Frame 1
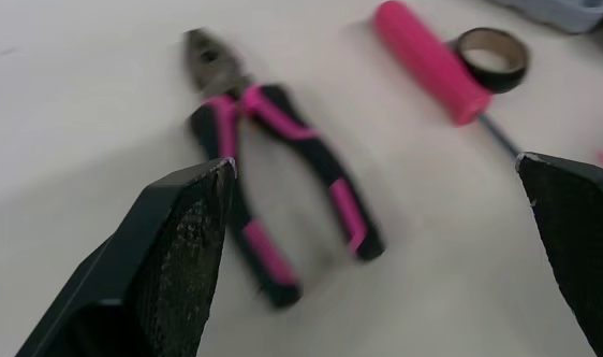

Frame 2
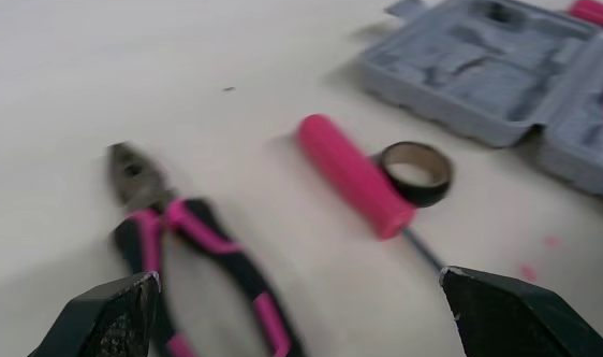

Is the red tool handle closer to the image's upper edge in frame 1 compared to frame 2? Yes
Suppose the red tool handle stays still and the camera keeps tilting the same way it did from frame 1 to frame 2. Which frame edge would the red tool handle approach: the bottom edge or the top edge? The bottom edge
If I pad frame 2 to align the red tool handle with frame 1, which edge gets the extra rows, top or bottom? Bottom
